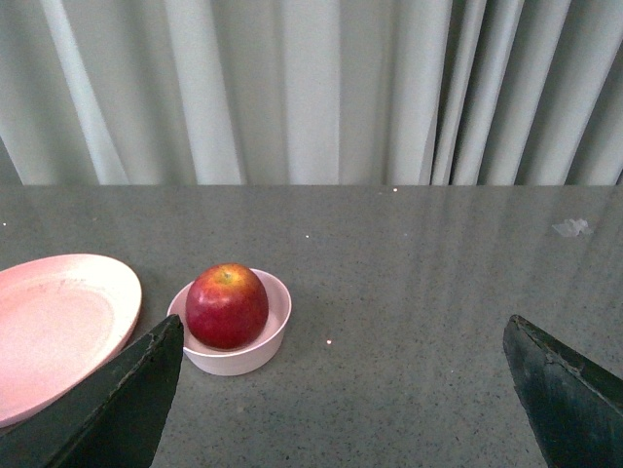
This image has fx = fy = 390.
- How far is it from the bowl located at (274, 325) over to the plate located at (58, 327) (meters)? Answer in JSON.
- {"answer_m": 0.233}
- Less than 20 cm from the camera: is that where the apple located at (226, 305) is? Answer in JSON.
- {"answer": false}
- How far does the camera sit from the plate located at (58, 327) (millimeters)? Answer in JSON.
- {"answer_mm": 411}
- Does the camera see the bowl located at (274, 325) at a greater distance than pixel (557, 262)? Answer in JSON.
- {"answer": false}
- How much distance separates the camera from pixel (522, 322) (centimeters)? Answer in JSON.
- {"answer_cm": 9.5}
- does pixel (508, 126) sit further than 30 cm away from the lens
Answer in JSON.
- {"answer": true}
